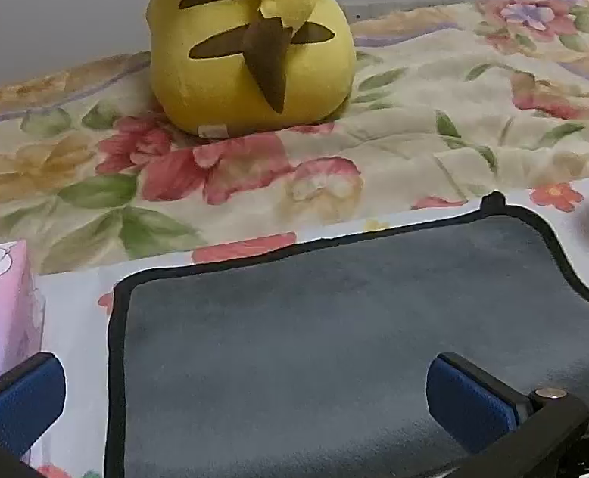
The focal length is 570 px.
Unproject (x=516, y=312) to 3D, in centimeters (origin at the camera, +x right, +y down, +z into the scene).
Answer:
(13.5, 4.5, 32.1)

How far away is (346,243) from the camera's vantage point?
401 millimetres

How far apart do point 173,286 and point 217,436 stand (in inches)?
5.15

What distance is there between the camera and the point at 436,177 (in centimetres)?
51.9

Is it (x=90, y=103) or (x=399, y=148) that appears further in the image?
(x=90, y=103)

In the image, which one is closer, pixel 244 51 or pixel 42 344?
pixel 42 344

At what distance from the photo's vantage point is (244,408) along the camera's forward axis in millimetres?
272

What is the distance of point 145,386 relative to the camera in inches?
11.32

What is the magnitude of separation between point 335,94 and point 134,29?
3.494 feet

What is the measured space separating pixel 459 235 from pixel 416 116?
25.8 cm

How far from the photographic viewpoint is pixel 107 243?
459mm

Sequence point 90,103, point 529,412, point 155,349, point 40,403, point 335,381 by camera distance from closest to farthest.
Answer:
1. point 529,412
2. point 40,403
3. point 335,381
4. point 155,349
5. point 90,103

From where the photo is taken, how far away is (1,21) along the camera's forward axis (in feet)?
4.343

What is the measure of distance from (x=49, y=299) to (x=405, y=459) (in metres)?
0.262

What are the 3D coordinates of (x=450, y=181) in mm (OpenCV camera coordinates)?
(146, -53, 511)

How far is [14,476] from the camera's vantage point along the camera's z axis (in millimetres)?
66

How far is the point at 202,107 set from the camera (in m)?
0.572
